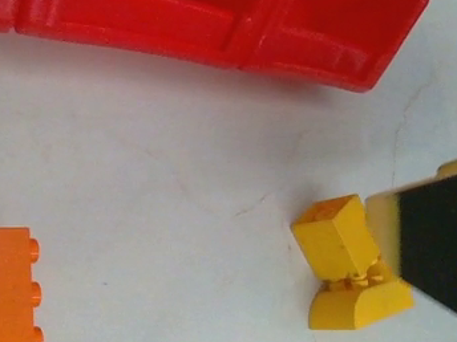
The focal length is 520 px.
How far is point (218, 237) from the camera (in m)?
0.278
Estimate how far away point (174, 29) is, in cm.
24.0
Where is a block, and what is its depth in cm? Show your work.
Pixel: (335, 240)
Edge pixels: (321, 201), (349, 276)
Size in the image = sqrt((349 - 321)^2 + (276 - 201)^2) = 80 px
Actual size: about 4.7 cm
Depth = focal length * actual size / size in the image = 520 * 4.7 / 80 = 30.6 cm
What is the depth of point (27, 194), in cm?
22.1
